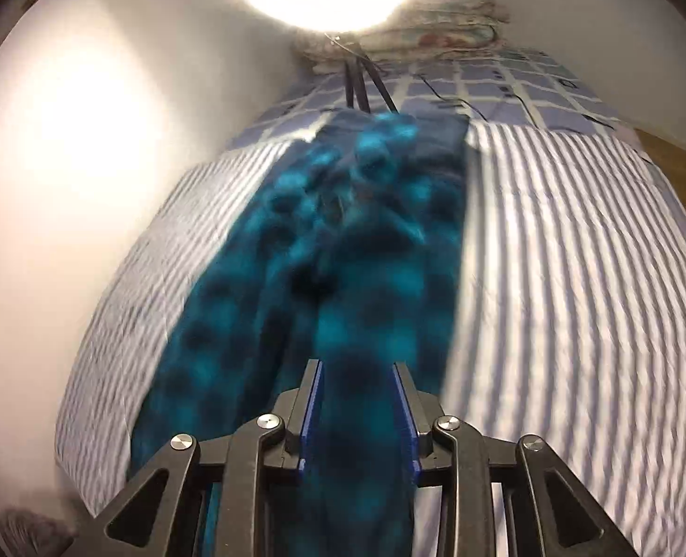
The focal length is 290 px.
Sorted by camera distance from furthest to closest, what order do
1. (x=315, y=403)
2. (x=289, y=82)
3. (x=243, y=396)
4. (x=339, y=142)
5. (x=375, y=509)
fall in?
1. (x=289, y=82)
2. (x=339, y=142)
3. (x=243, y=396)
4. (x=375, y=509)
5. (x=315, y=403)

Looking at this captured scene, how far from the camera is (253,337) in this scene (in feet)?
0.77

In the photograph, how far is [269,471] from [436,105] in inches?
23.84

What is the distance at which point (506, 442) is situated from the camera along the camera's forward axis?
6.7cm

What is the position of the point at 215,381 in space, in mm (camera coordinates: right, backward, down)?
(-110, -221, 88)

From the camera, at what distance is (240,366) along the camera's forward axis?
22.2 centimetres

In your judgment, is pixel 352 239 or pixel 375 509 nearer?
pixel 375 509

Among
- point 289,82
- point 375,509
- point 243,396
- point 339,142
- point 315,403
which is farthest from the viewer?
point 289,82

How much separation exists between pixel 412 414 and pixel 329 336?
12.6cm

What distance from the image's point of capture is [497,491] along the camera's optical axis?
12.0cm

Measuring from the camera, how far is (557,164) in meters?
0.27

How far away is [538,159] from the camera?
28.6 centimetres

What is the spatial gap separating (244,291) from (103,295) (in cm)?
40.6

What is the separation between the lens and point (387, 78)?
66.1 centimetres

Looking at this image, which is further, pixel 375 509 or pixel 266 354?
pixel 266 354

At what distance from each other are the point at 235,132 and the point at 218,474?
833 millimetres

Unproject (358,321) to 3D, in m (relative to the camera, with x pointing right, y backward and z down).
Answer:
(0.011, -0.196, 0.030)

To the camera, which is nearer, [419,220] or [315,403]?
[315,403]

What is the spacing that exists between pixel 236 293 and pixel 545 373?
0.879ft

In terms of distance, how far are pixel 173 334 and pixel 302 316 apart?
6.27 inches

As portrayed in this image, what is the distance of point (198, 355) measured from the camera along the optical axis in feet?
0.80

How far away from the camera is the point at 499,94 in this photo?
0.45 m

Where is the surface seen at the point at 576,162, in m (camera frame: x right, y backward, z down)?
(0.307, -0.267, -0.158)
